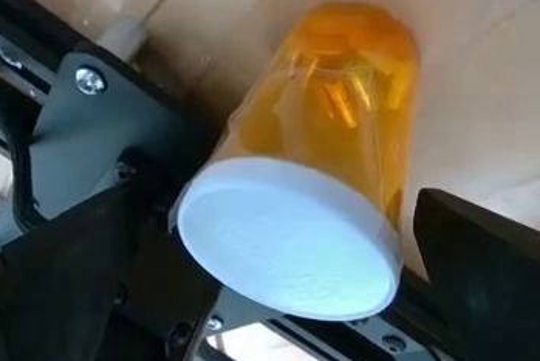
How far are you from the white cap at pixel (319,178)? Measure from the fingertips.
26 millimeters

